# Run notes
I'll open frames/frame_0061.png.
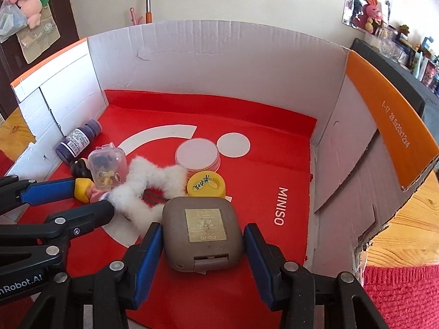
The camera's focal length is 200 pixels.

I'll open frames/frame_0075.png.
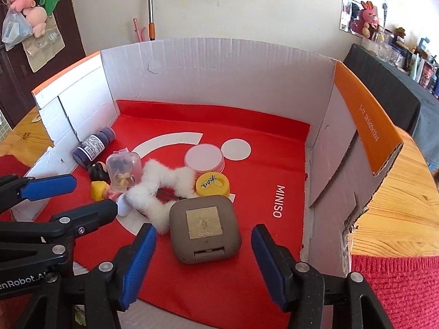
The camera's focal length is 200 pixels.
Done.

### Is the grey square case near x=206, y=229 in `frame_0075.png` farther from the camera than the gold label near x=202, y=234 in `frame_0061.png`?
Yes.

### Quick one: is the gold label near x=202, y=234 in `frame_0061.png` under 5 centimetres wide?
Yes.

